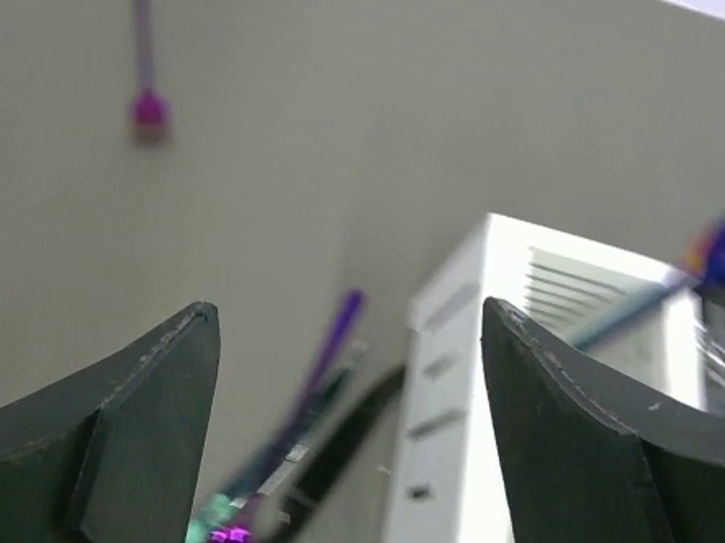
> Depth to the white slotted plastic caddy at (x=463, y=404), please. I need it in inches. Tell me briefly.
11.3 inches.
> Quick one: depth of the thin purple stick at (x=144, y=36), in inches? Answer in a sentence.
I'd say 18.1 inches.
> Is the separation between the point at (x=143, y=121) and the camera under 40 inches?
Yes.
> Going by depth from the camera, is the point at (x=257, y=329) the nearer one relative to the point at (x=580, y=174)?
Yes.
